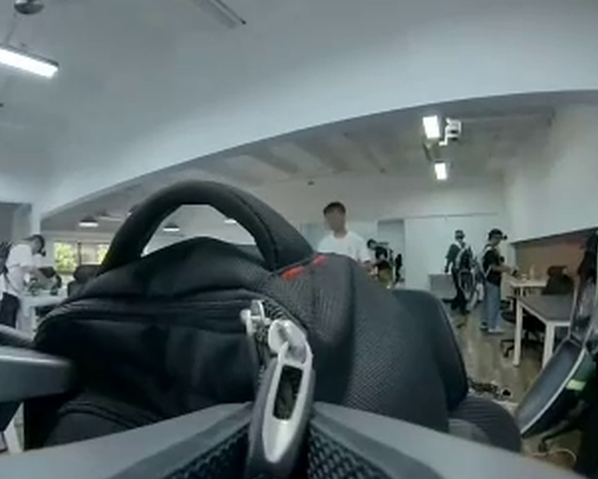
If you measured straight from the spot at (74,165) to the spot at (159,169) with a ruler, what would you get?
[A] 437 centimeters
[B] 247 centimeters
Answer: [B]
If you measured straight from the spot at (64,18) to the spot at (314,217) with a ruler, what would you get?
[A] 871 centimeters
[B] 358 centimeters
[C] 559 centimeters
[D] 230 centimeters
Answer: [C]
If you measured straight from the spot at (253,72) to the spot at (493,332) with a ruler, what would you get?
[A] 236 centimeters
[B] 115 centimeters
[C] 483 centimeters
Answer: [C]
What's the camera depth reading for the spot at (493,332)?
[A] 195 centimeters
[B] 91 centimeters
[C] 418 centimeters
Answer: [C]
